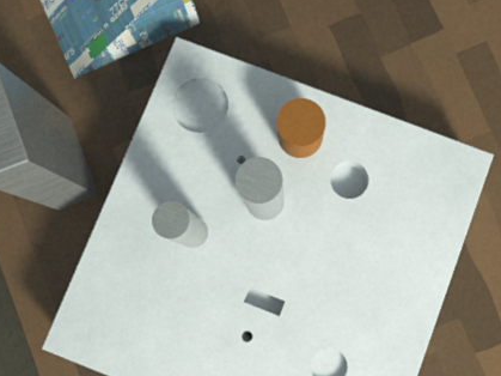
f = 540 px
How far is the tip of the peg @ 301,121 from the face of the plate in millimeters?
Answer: roughly 28 millimeters
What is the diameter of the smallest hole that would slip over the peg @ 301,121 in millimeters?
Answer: roughly 28 millimeters
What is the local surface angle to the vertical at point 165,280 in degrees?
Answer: roughly 90 deg
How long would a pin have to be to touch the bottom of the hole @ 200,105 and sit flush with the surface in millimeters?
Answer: roughly 4 millimeters
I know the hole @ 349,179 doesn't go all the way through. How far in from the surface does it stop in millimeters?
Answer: roughly 12 millimeters
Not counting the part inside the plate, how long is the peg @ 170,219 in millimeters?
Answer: roughly 60 millimeters
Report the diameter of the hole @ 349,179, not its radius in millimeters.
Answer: roughly 23 millimeters
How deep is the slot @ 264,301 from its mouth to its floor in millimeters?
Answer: roughly 9 millimeters
